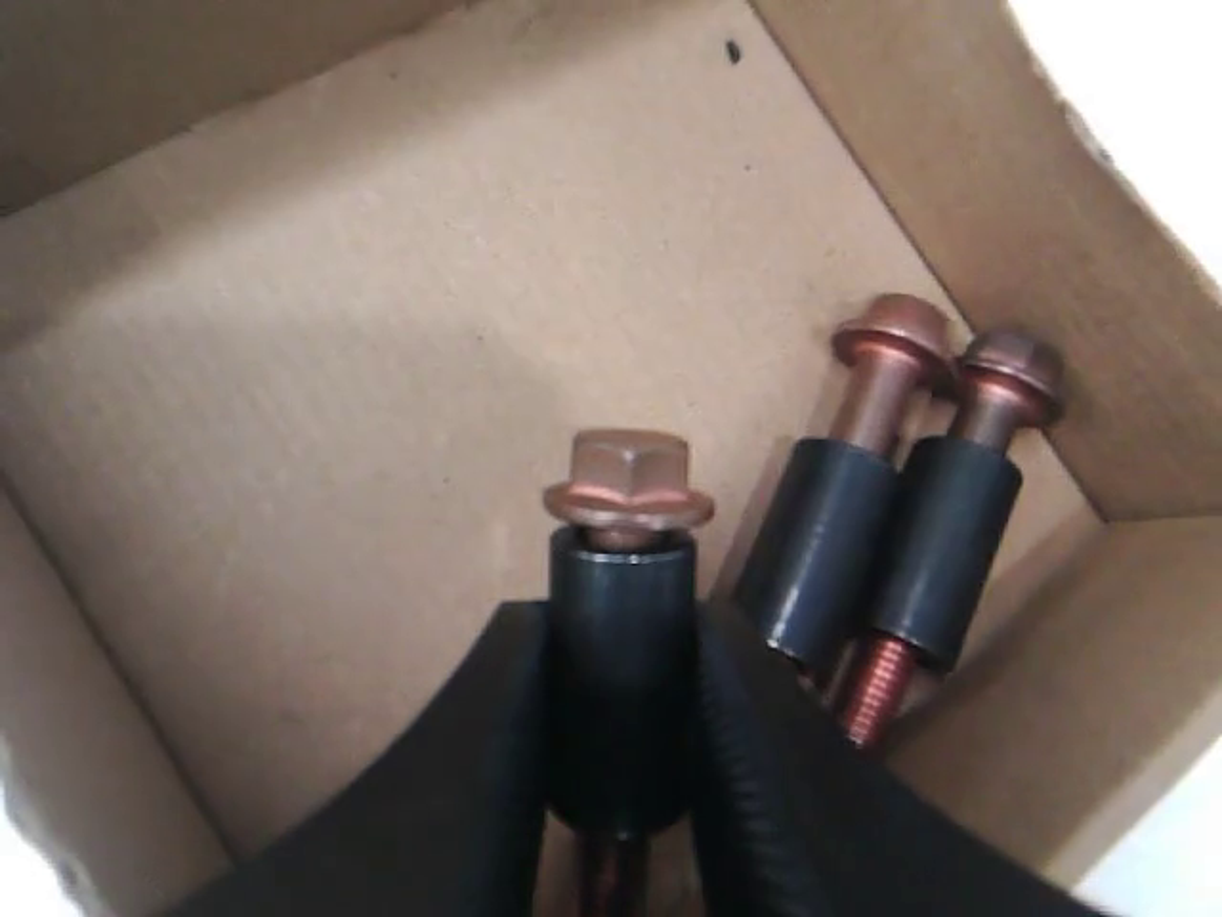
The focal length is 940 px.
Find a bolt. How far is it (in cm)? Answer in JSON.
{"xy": [898, 348], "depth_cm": 16.1}
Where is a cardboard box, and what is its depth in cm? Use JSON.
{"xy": [316, 325], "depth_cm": 15.8}
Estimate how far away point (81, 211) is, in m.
0.155
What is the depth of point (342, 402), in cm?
15.6
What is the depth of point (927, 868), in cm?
6.5
